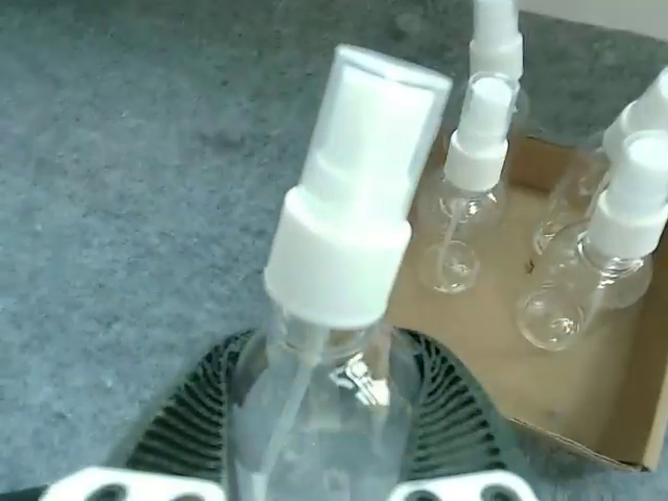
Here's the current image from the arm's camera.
Compute the depth of the spot at (476, 271) in camera coordinates.

28.6 centimeters.

So which is further, the capped bottle at (334, 271) or the box at (501, 365)?

The box.

depth from camera for the spot at (391, 15)

38.9 centimeters.

Estimate the distance that separates the box at (501, 365) and the capped bottle at (334, 271).

21.2 centimeters.

Is the spot at (595, 62) at less than 20 centimeters from the camera?

Nope.

Could you estimate how far the spot at (7, 407) is from the camera?

29.0 centimeters.

Which object, the spot at (190, 422) or the spot at (143, 402), has more distance to the camera?

The spot at (143, 402).

